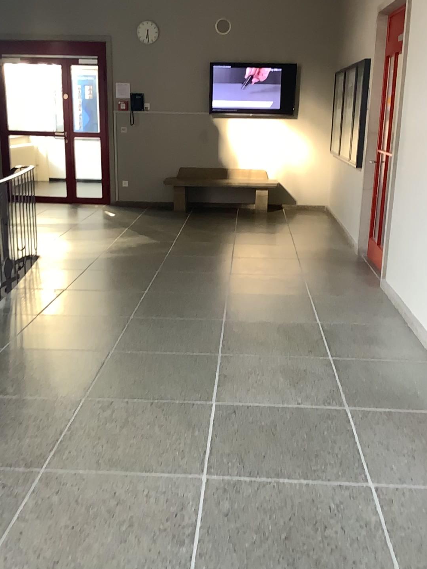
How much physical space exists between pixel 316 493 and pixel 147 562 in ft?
2.49

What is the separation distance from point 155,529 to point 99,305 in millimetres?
2674

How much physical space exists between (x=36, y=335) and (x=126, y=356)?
2.34 feet

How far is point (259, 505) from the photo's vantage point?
2491 mm

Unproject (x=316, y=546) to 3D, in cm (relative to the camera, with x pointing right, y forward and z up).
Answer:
(37, 227, -93)

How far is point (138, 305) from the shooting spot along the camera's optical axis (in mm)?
4850

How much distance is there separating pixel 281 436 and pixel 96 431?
88cm

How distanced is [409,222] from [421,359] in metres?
1.22

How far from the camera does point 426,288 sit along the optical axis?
13.7 feet

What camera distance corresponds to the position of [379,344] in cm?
417

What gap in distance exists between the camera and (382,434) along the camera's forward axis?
3028 mm

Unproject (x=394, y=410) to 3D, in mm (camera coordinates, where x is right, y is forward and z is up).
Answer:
(928, 3265, -645)

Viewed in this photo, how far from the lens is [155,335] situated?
4266 mm

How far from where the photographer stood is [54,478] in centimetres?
264

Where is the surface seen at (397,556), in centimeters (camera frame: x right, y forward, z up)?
(64, 222, -95)

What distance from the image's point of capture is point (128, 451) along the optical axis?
2857mm

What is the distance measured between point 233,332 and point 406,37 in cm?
263

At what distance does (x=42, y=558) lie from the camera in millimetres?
2189
